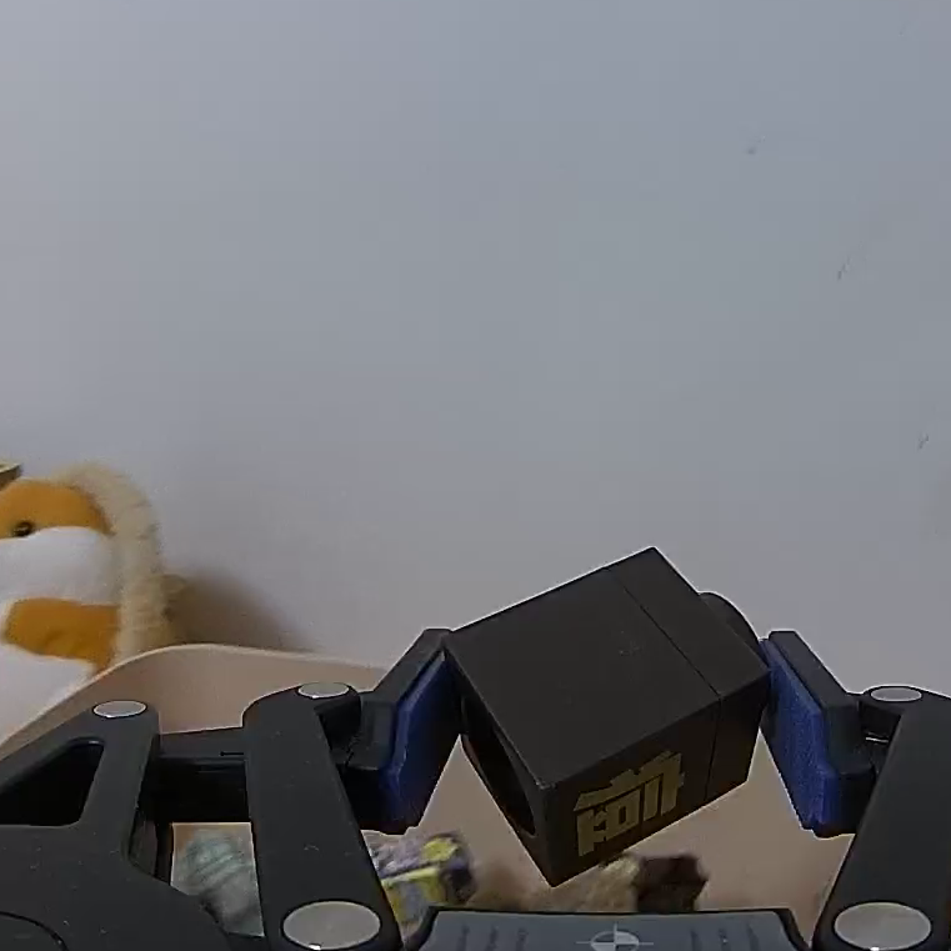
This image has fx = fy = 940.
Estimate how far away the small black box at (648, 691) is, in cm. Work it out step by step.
Physical size ≈ 4.1 cm
Edges: (479, 770), (754, 642)
Size in pixels = √((754 − 479)² + (770 − 642)²) = 303 px
Depth = focal length × physical size / size in pixels = 940 × 4.1 / 303 = 12.7 cm
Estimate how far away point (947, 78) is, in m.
0.43
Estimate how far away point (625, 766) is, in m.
0.11
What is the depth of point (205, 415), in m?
0.54
